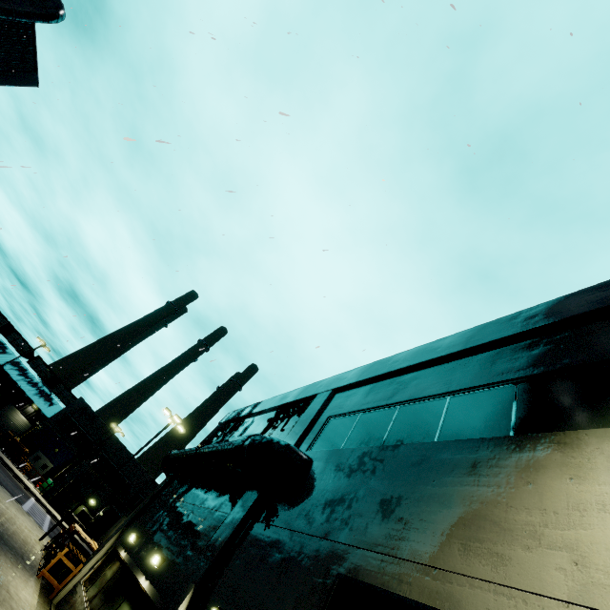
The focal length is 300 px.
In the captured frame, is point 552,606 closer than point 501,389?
Yes

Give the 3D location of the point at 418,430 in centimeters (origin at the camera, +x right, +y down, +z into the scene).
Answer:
(262, 289, 702)

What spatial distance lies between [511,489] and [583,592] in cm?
135

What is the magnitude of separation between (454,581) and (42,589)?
60.2 feet

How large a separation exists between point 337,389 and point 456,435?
575cm

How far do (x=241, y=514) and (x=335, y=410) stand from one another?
162 inches

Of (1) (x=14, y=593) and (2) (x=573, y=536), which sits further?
(1) (x=14, y=593)

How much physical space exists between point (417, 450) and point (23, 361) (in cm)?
6836

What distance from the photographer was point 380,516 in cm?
554

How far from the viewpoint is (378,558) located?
16.0ft

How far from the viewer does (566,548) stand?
11.3ft

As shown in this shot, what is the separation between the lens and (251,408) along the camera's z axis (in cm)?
1777

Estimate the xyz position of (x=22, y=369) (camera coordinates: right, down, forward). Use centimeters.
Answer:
(-4584, 1043, 4947)

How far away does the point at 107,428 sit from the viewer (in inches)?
1901

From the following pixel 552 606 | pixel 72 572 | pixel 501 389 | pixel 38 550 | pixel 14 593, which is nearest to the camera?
pixel 552 606

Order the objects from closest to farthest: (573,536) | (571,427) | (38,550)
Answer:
1. (573,536)
2. (571,427)
3. (38,550)

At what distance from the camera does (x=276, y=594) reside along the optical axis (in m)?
5.62

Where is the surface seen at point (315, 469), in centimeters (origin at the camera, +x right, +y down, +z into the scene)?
(30, 446, 827)

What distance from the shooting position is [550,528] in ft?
12.2

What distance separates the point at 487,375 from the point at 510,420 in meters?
1.42

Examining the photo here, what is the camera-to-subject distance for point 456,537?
4.36 meters

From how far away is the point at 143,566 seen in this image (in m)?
10.3

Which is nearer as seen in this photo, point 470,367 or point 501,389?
point 501,389
